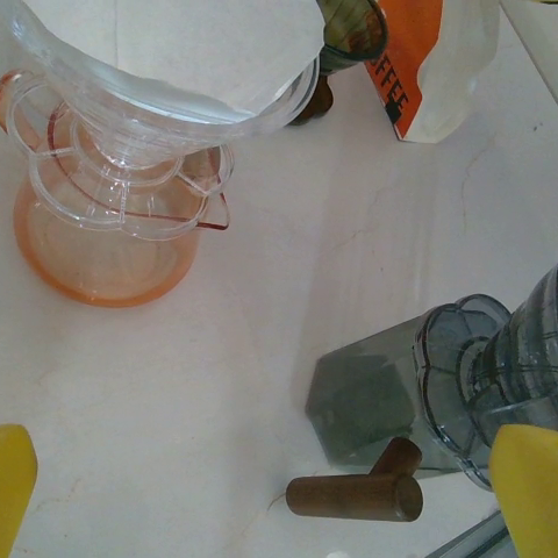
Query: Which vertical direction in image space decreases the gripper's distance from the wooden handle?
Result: down
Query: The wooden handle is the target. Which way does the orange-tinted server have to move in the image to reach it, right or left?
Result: right
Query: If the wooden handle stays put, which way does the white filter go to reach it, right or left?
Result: right
